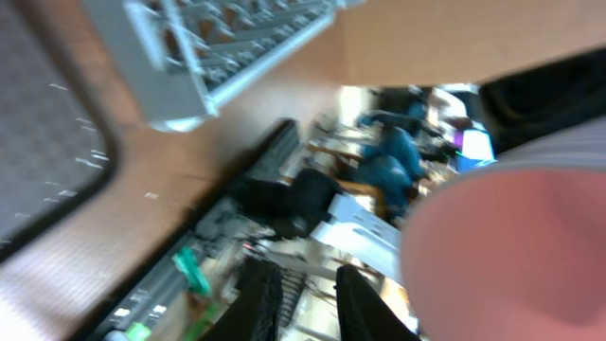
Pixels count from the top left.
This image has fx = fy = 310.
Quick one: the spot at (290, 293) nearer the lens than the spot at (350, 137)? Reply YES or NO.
YES.

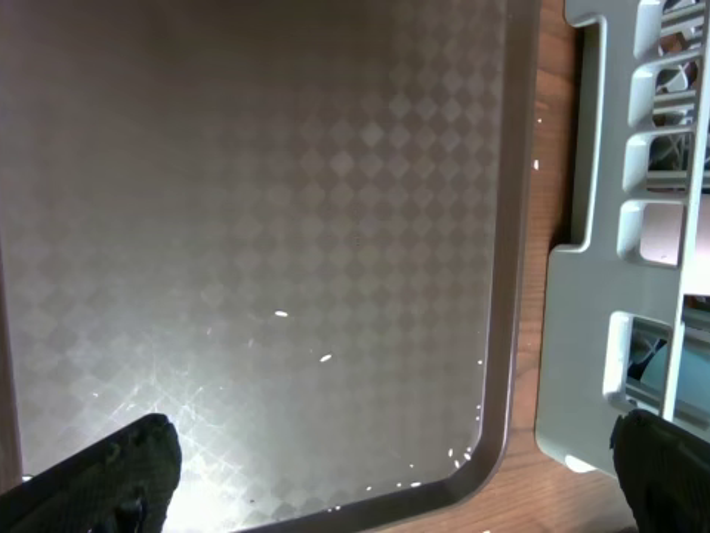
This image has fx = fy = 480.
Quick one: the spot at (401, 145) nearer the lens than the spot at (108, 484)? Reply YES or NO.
NO.

